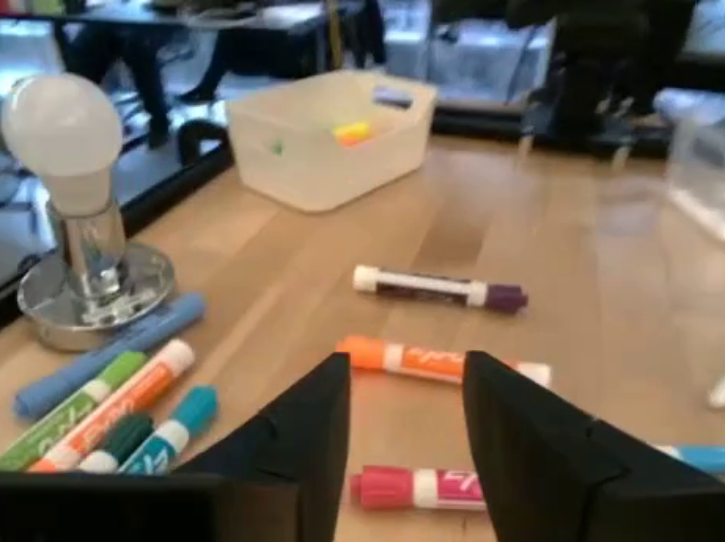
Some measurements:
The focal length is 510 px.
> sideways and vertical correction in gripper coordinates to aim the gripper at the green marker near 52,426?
Left 0.160m, down 0.098m.
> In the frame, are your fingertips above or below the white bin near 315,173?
Below.
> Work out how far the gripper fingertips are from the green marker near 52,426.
Approx. 0.222m.
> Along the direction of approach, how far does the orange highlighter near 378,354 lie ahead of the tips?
Approx. 0.174m.
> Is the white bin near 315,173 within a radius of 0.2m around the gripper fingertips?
No.
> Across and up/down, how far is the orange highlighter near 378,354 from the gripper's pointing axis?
Right 0.006m, down 0.085m.
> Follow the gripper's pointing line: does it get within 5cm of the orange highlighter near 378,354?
No.
